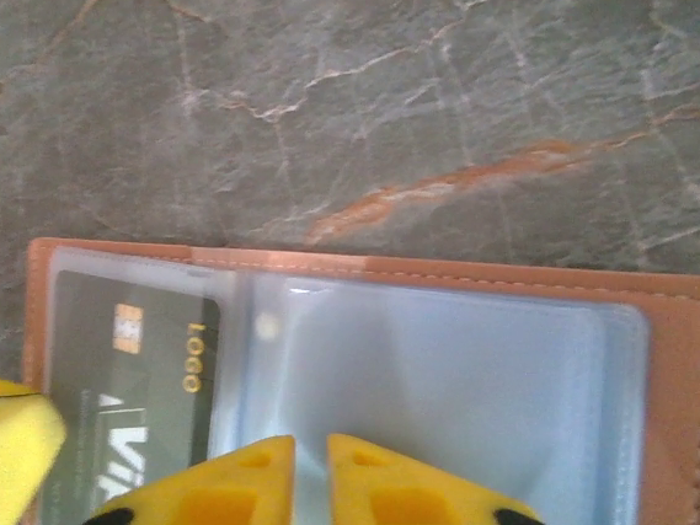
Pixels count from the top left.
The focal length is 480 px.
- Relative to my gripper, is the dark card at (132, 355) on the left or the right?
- left
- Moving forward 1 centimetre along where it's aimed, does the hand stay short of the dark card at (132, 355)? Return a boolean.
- true
